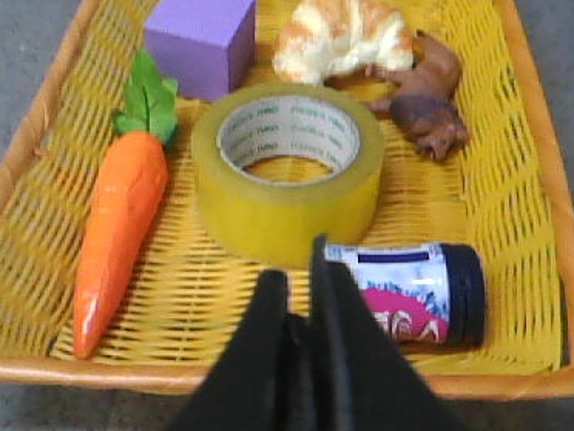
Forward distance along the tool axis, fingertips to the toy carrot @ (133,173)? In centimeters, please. 29.9
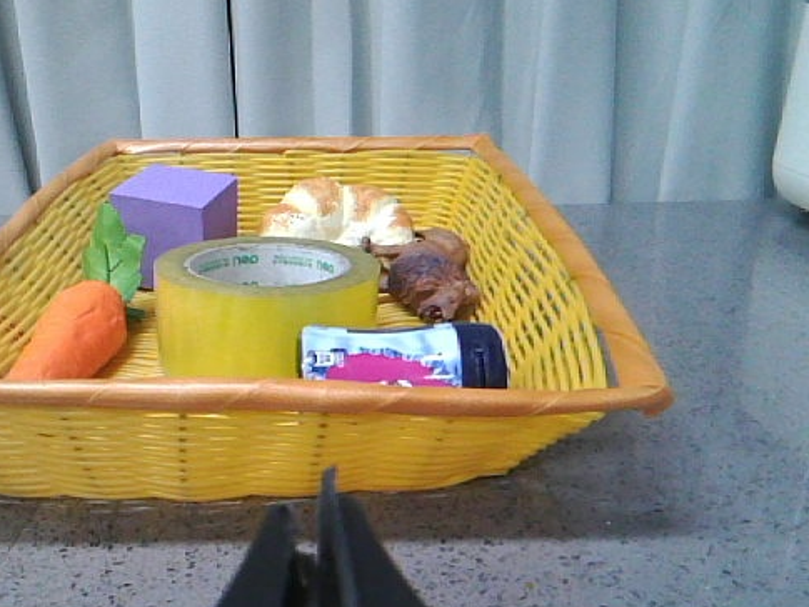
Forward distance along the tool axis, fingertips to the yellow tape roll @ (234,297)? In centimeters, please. 24.0
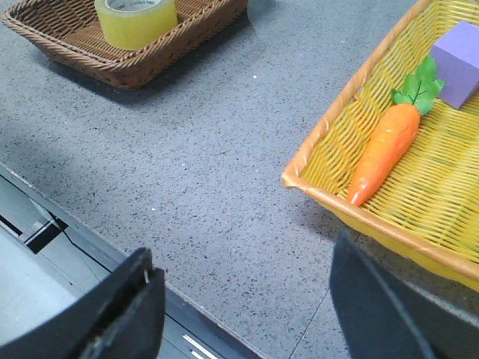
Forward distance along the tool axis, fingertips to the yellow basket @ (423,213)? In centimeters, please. 20.9
